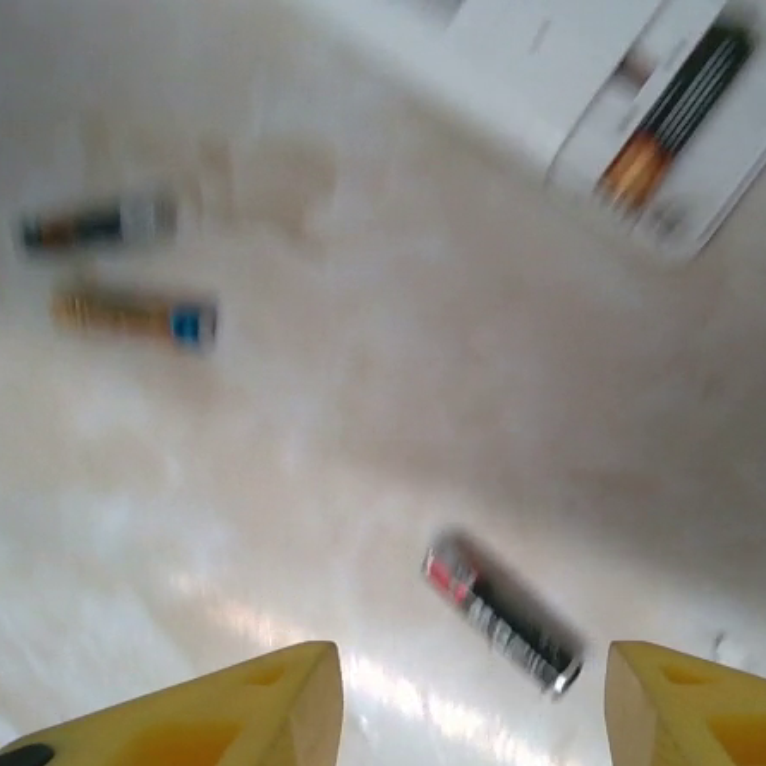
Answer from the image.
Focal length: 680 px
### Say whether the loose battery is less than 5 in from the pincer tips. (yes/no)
yes

